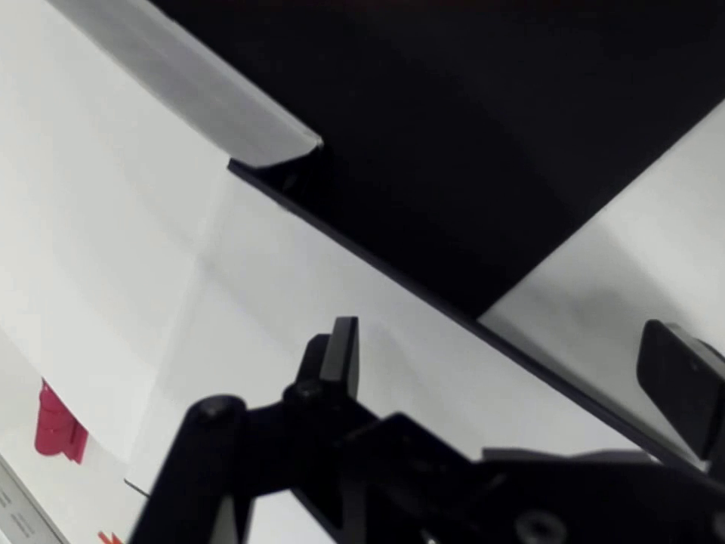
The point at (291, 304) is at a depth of 19.9 centimetres.
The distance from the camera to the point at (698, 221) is 15.9 centimetres.
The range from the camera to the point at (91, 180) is 22.7 centimetres.
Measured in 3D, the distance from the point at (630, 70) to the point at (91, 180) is 21.1 centimetres.
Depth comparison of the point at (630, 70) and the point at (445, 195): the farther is the point at (445, 195).
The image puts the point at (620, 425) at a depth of 17.6 centimetres.
